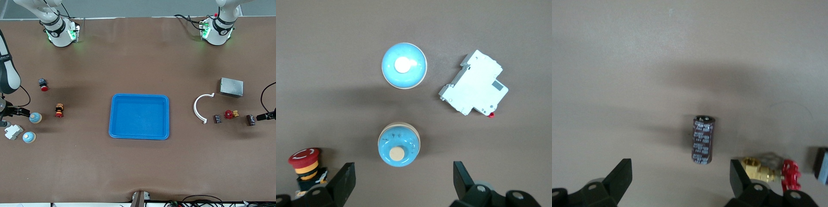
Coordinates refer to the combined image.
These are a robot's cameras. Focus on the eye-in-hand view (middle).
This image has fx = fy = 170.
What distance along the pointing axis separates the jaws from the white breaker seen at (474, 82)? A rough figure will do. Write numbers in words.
fifty-six millimetres
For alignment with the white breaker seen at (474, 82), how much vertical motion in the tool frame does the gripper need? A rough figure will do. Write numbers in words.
up eighty-one millimetres
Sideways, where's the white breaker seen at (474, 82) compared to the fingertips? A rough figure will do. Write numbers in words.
right eighty-seven millimetres
